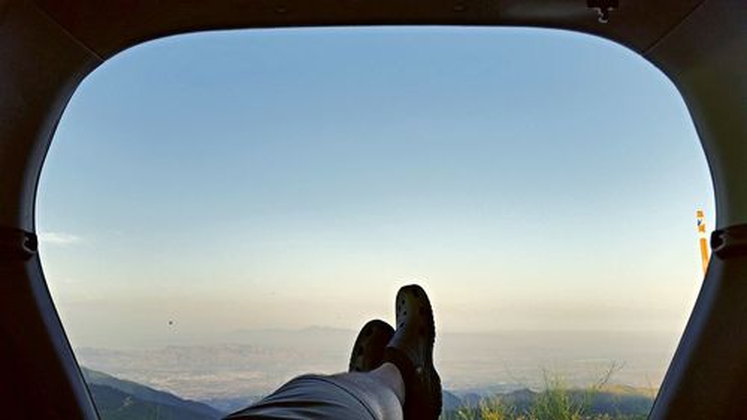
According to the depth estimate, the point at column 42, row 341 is 1.9 metres from the camera.
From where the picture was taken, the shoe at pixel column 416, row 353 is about 2.0 metres away.
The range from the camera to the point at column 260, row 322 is 2.1 metres.
